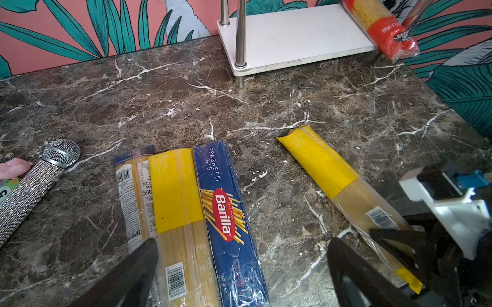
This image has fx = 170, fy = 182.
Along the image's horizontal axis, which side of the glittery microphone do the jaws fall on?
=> right
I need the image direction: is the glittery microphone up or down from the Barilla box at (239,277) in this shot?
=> up
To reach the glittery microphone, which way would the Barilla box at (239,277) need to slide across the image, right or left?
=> left
